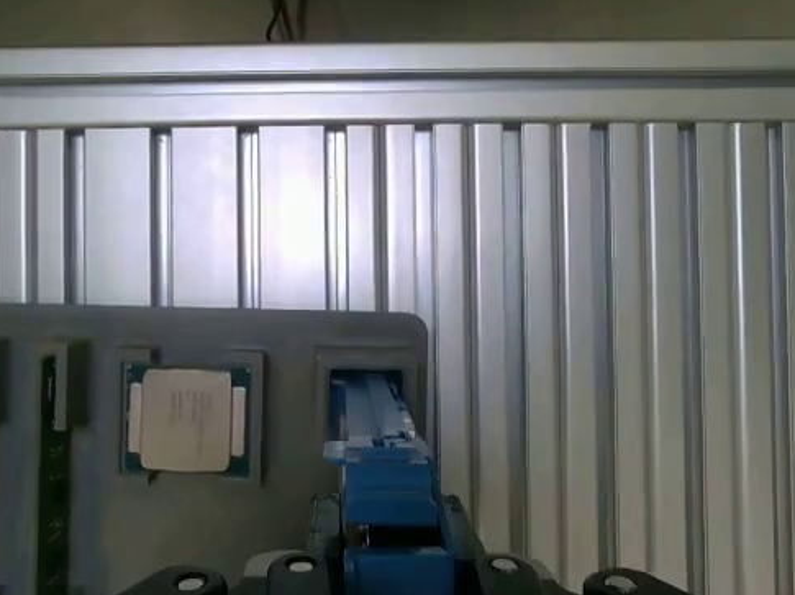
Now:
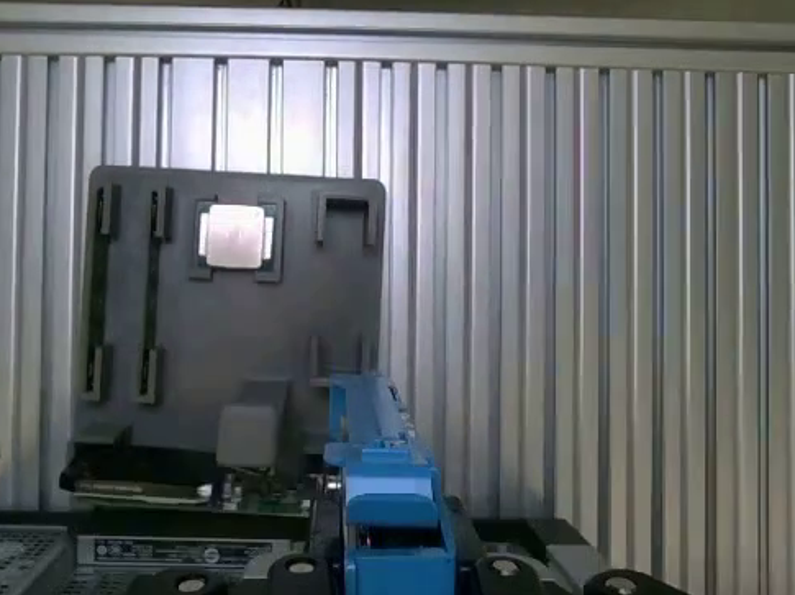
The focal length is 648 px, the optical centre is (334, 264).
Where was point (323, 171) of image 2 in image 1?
[327, 300]
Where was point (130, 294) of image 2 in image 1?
[25, 509]
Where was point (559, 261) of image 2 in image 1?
[709, 432]
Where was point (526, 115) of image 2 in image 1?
[649, 198]
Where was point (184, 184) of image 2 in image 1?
[106, 332]
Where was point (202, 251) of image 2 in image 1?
[133, 446]
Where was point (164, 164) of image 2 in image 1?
[77, 298]
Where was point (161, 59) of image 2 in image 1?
[68, 132]
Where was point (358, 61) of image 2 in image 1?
[378, 121]
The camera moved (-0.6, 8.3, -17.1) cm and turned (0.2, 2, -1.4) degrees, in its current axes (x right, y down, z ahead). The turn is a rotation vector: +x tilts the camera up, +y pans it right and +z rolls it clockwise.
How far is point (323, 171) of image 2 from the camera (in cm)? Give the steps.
Match in image 1: (327, 300)
Lens distortion: small
With the camera's turn undone = (327, 300) rotated by (-0.2, -2, 1.4) degrees = (303, 302)
Shift in y = 302 - 171 = 131 px
Pixels from centre = 302 - 264 = 38 px
Depth = (focal length * move down - pixels from centre * move ahead) / shift = (648 * 8.3 - 38 * (-17.1)) / 131 = (5378.4 - (-649.8)) / 131 = 6028.2 / 131 = 46.0 cm
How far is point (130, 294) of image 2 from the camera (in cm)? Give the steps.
Match in image 1: (25, 509)
Lens distortion: small
With the camera's turn undone = (25, 509) rotated by (-0.2, -2, 1.4) degrees = (-10, 508)
Shift in y = 508 - 294 = 214 px
Pixels from centre = 508 - 264 = 244 px
Depth = (focal length * move down - pixels from centre * move ahead) / shift = (648 * 8.3 - 244 * (-17.1)) / 214 = (5378.4 - (-4172.4)) / 214 = 9550.8 / 214 = 44.6 cm
